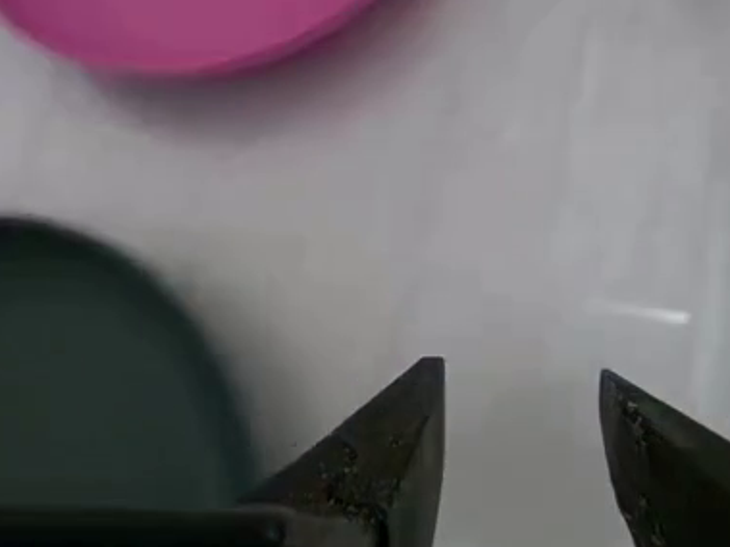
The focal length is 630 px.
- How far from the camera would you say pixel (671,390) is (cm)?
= 17.8
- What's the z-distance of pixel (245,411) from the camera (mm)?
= 217
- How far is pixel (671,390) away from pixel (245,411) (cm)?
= 13.8
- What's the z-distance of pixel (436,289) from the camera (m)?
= 0.207
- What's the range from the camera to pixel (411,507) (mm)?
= 75
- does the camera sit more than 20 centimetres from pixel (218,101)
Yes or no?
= Yes
